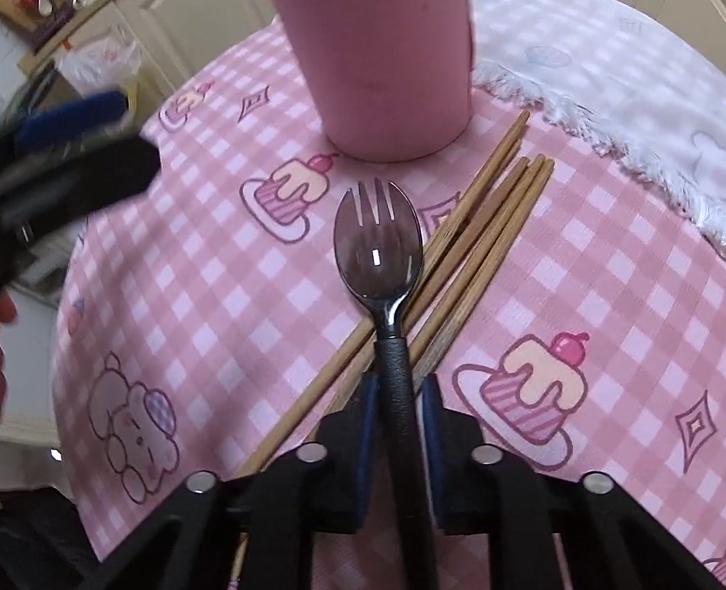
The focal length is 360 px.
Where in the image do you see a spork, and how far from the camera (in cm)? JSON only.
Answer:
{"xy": [377, 249], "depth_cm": 13.2}

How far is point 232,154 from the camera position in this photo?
0.655 ft

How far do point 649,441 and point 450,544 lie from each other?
87mm

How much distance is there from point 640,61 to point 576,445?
9.88 inches

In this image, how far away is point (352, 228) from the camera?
0.137m

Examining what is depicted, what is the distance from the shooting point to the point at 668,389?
0.105 meters

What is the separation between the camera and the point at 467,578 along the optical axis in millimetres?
102

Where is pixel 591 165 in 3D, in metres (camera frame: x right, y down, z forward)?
(0.109, -0.064, 0.144)

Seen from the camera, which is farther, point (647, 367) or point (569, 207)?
point (569, 207)

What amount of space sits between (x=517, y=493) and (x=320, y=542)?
0.095m

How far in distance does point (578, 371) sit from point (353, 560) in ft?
0.376

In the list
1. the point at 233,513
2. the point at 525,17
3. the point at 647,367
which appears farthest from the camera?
the point at 525,17

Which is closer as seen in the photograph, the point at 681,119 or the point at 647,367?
the point at 647,367

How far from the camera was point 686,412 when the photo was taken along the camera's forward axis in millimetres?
99

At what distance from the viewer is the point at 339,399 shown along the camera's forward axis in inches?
5.41

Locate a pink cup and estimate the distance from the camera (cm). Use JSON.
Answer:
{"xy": [386, 43], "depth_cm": 10.7}

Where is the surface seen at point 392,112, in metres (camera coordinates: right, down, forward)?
(0.011, -0.076, 0.140)

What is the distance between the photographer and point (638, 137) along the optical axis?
0.139m

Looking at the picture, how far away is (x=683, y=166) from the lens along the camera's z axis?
0.419ft
